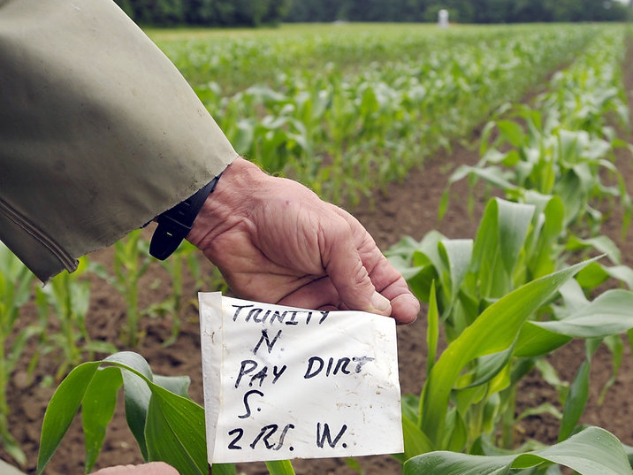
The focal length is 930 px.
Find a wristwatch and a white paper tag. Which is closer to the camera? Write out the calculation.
Wristwatch: at (178, 222), depth ≈ 53.9 cm
White paper tag: at (296, 381), depth ≈ 44.2 cm
Depths: 44.2 < 53.9
Closer: white paper tag
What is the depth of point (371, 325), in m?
0.46
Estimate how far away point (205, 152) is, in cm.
51.7
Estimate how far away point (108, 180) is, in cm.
50.2
